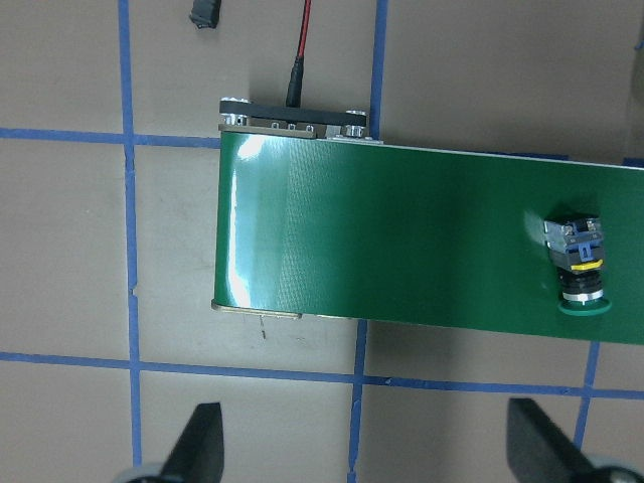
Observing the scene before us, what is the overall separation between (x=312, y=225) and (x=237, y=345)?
0.178 metres

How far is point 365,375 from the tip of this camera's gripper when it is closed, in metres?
0.347

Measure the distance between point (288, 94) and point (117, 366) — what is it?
34.0cm

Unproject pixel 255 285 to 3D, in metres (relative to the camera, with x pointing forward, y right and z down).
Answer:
(0.405, -0.060, 0.036)

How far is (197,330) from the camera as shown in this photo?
49.3 cm

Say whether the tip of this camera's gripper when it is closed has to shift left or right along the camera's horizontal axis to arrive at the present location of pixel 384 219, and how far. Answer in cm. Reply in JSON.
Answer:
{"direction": "right", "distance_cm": 3.8}

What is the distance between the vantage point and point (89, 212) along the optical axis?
473 millimetres

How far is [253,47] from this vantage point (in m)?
0.437

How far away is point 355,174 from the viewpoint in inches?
15.22

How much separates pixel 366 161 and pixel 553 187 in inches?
6.12

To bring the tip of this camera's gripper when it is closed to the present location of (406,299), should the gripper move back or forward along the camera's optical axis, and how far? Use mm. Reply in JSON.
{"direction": "forward", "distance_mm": 243}

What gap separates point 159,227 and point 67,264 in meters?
0.106

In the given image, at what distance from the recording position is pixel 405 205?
0.390m

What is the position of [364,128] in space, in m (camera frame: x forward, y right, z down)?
(0.411, 0.035, -0.101)

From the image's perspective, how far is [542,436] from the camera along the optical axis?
120mm

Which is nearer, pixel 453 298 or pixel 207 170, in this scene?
pixel 453 298

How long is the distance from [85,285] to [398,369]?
1.119 ft

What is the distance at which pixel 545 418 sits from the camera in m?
0.130

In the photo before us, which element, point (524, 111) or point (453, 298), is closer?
point (453, 298)

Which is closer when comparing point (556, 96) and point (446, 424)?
point (556, 96)

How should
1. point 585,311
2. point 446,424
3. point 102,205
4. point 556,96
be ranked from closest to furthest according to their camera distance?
point 585,311
point 556,96
point 102,205
point 446,424

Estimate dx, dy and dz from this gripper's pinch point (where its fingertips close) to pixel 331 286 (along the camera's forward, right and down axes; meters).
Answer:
(0.243, -0.007, -0.020)

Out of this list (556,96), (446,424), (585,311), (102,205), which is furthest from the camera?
(446,424)

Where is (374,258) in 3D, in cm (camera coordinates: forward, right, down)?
(39.8, 4.3, 1.3)

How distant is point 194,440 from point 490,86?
1.368 feet

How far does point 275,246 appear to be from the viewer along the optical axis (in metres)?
0.399

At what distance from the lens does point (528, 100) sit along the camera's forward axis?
0.437 m
